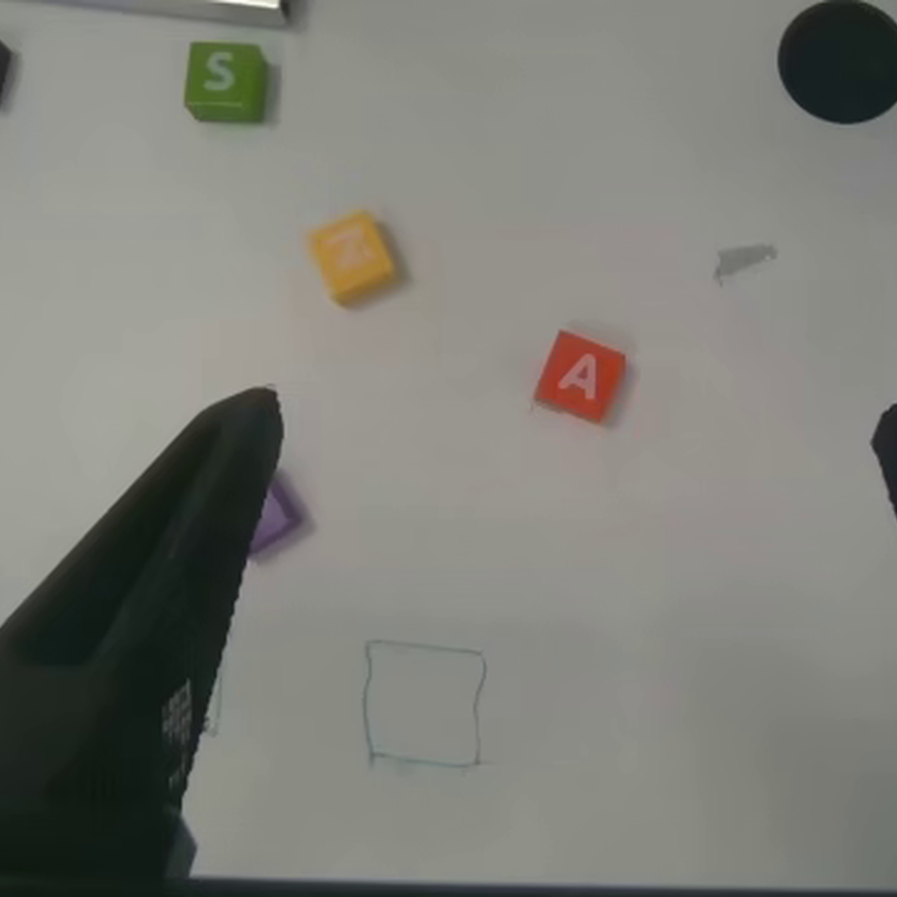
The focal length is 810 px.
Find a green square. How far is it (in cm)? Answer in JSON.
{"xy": [225, 90], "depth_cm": 34.7}
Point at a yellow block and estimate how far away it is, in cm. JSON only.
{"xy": [352, 257], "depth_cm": 34.0}
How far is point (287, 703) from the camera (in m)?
0.339
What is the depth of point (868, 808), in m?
0.332
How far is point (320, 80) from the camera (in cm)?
36.4
